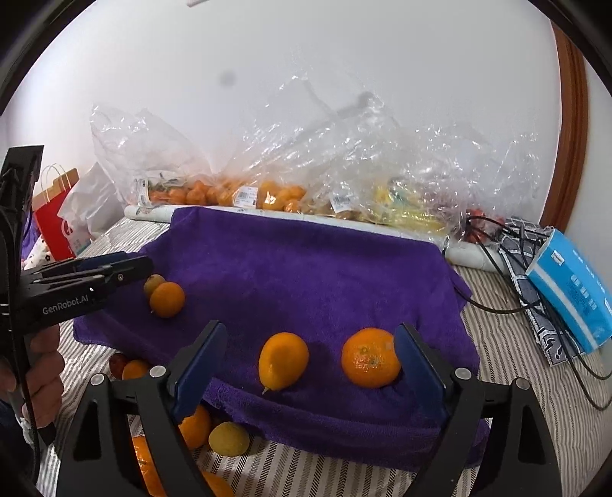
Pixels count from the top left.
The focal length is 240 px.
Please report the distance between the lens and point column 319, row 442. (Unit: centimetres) 10.4 cm
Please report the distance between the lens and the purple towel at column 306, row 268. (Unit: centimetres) 25.7 cm
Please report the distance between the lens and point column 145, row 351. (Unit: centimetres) 12.9 cm
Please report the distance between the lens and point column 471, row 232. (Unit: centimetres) 25.9 cm
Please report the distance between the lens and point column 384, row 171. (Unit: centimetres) 31.5 cm
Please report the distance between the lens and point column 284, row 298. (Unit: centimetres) 22.0 cm
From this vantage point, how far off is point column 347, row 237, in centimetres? 26.3 cm
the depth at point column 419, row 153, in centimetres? 28.7 cm
